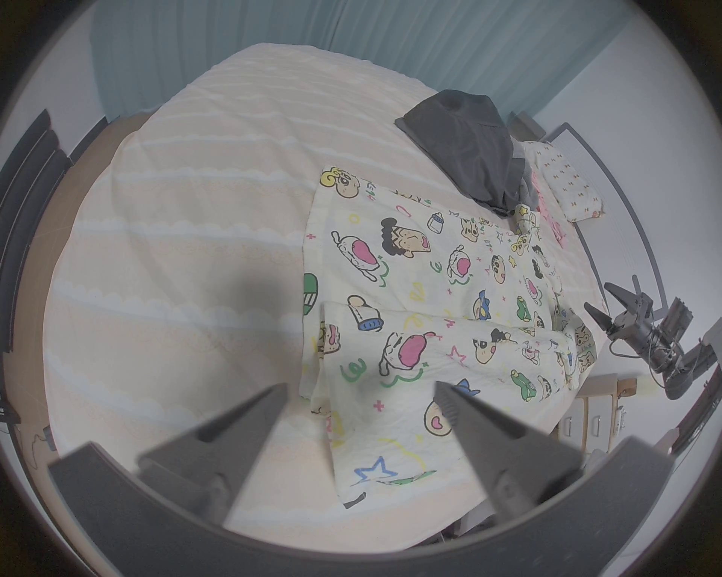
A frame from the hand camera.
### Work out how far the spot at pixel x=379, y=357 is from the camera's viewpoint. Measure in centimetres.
About 13.7 centimetres.

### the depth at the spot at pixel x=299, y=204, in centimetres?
About 18.4 centimetres.

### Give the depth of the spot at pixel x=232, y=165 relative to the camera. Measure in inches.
About 6.9 inches.

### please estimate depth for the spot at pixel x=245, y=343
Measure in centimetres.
About 12.8 centimetres.

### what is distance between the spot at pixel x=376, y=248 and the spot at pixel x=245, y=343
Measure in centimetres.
About 14.6 centimetres.

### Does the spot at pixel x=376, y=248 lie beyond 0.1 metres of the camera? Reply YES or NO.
YES.

